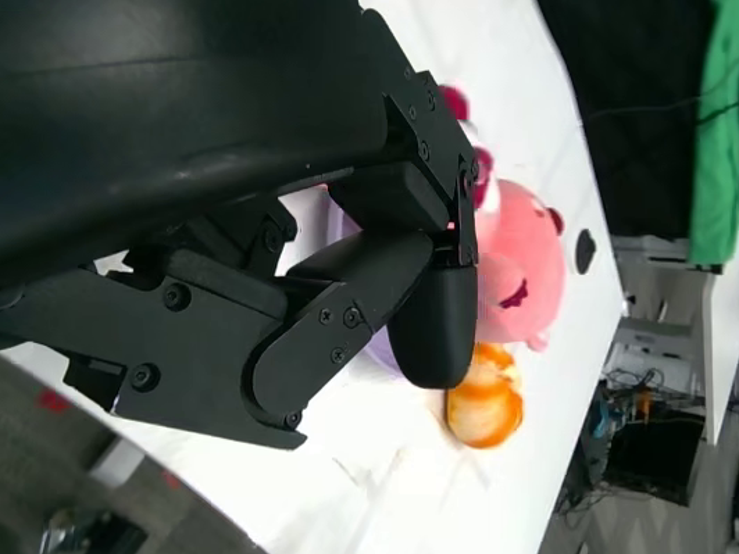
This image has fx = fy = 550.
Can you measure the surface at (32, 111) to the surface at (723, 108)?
99.6 centimetres
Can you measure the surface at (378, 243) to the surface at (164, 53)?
7.6 centimetres
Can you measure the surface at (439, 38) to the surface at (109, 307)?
41.9 centimetres
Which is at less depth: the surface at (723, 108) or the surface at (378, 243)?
the surface at (378, 243)
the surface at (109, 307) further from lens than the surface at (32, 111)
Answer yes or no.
yes
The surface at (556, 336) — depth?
67.0 centimetres
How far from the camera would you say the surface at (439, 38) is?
43.8 centimetres
